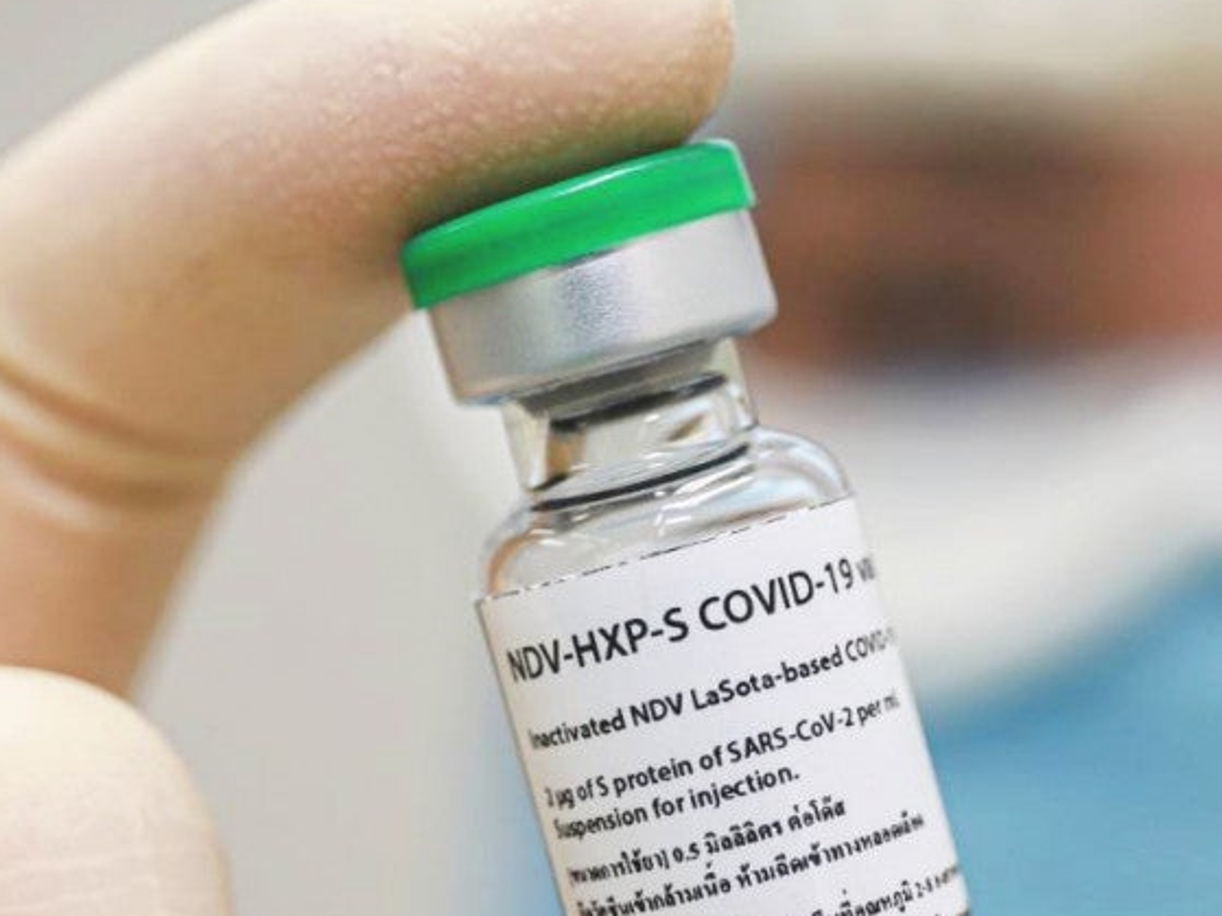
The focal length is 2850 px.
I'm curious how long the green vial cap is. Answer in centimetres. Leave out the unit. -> 1.4
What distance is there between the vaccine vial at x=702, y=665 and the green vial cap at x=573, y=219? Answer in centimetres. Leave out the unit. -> 1.8
